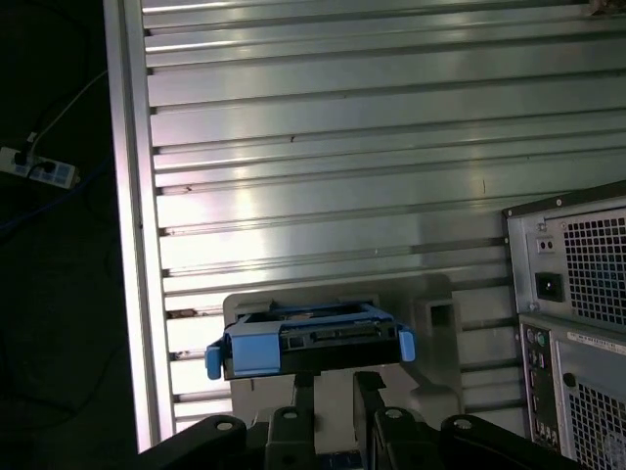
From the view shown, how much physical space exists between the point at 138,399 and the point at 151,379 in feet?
0.072

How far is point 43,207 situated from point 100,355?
0.490 m

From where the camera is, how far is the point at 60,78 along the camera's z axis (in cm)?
121.4

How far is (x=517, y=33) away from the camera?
0.389 meters

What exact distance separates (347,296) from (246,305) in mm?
95

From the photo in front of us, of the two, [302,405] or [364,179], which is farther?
[364,179]

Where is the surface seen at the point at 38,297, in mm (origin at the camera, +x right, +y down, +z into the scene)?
(-832, 172, 1170)

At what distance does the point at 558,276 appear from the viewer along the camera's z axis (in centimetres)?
32.3

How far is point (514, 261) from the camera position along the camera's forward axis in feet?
1.211

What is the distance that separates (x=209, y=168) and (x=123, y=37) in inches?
6.19

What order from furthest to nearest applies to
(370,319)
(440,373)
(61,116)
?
(61,116) → (440,373) → (370,319)

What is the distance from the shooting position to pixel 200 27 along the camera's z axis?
38.4 cm

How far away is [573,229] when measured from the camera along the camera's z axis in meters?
0.302

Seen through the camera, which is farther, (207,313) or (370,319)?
(207,313)

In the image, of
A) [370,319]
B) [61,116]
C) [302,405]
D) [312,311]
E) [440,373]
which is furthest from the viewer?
[61,116]

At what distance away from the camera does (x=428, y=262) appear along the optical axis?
378 mm

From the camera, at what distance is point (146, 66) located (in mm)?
380

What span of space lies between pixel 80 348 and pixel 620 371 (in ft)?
4.312

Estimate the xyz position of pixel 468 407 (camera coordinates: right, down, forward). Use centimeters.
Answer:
(15.2, 16.2, 37.3)

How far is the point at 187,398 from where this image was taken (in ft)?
1.217

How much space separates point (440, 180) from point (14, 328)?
4.374ft

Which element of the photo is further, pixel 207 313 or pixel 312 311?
pixel 207 313

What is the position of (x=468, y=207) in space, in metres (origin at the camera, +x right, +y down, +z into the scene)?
(0.154, -0.033, 0.381)
